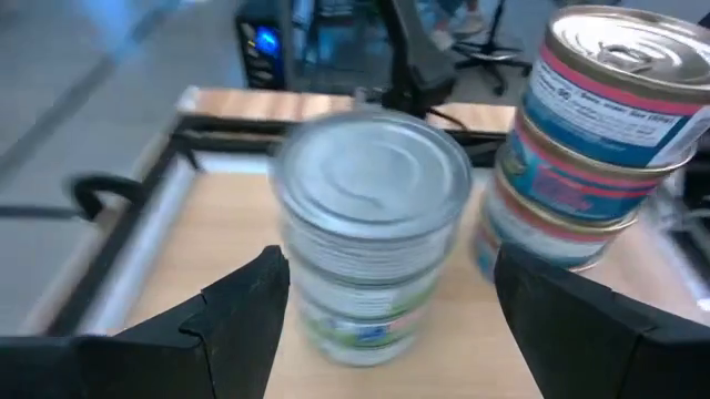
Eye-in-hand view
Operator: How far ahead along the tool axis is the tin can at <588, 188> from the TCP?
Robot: 71 millimeters.
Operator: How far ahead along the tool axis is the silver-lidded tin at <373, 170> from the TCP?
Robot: 47 millimeters.
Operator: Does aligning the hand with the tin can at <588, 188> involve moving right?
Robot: Yes.
